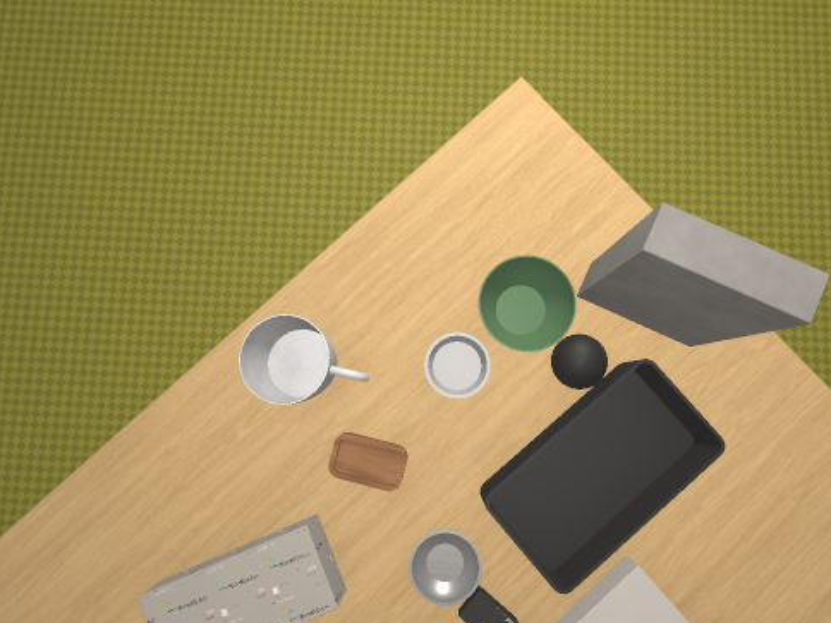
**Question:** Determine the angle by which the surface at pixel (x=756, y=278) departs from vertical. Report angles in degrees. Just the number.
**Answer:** 90

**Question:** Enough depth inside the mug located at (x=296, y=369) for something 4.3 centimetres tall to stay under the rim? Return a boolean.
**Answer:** True

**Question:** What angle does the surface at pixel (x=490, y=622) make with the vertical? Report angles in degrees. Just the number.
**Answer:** 90

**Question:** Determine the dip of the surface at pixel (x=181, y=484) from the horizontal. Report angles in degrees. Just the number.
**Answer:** 0

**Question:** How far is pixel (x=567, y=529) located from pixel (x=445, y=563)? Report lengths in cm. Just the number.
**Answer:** 15.4

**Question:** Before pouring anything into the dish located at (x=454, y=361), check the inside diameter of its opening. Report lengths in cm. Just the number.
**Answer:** 7.3

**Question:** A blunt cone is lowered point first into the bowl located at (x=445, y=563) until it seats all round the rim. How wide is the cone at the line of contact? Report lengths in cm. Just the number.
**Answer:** 7.9

